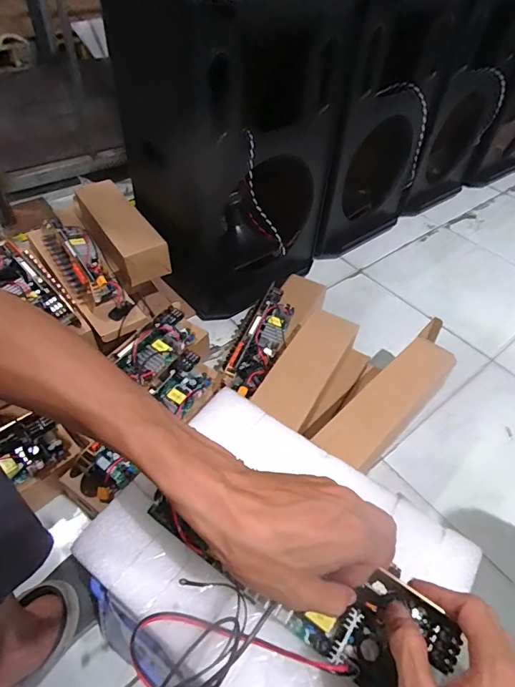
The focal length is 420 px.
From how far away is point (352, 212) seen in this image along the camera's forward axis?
1.15 meters

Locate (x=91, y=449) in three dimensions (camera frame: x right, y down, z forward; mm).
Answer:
(-240, 153, 611)

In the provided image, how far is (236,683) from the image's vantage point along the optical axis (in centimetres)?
30.1

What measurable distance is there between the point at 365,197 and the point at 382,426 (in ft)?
2.73

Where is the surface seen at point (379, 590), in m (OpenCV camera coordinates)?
(0.086, 0.174, 0.298)

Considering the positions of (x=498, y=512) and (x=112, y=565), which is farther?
(x=498, y=512)

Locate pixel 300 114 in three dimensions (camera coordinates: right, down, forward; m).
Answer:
(0.082, -0.436, 0.802)

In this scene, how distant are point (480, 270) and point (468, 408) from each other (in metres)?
0.50

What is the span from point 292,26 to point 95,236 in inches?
25.11

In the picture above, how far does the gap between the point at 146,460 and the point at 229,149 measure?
2.138ft

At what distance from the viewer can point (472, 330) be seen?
1008 mm

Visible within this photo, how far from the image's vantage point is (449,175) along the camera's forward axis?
1.40 metres

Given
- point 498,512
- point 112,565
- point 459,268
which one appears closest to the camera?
point 112,565

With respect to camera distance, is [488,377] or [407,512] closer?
[407,512]

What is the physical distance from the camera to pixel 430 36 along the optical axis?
93.1 centimetres

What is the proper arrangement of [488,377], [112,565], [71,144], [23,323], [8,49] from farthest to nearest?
[8,49]
[71,144]
[488,377]
[112,565]
[23,323]

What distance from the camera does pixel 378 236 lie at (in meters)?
1.23

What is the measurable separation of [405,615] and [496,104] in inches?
53.72

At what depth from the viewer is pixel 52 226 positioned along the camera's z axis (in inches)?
33.16

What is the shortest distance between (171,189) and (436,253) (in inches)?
30.26

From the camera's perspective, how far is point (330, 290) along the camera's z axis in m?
1.07

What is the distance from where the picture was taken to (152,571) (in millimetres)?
346

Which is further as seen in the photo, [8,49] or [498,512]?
[8,49]
